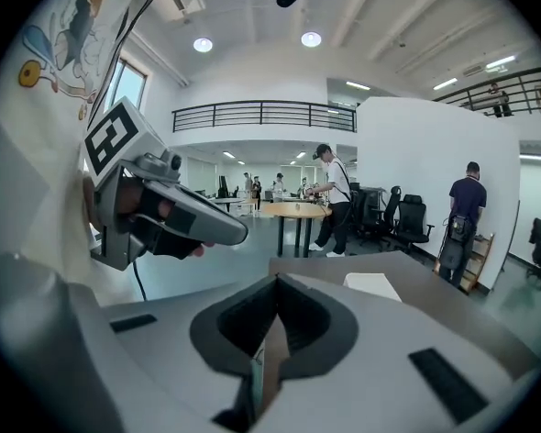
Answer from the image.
1. So how far away from us is the box at pixel (x=373, y=284) in this picture?
0.33 m.
2. how far is the box at pixel (x=373, y=284) from the spot at pixel (x=304, y=110) in real life
4.14 m.
3. what is distance between the spot at pixel (x=370, y=140) and the spot at pixel (x=354, y=123)
1.01 m.
4. At what distance from the camera does the spot at pixel (x=304, y=110) appear?
3.07 m.
5. Now determine: the spot at pixel (x=232, y=139) or the spot at pixel (x=370, y=140), which is farther from the camera?
The spot at pixel (x=232, y=139).
